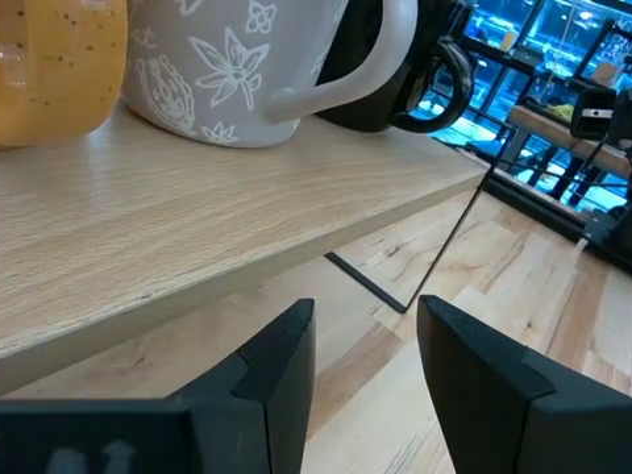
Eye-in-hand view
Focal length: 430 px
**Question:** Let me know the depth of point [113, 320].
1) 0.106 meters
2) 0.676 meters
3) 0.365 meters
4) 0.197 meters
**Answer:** 1

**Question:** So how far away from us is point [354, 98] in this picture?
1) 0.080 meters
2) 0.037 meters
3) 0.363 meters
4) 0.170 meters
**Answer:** 4

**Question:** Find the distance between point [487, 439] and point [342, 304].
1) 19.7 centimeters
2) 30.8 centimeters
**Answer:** 2

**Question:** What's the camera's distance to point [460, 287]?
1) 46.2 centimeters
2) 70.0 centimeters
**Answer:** 1

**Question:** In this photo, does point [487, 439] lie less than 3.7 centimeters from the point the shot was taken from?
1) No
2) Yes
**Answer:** 1

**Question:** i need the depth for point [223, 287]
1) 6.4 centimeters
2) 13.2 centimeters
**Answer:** 2

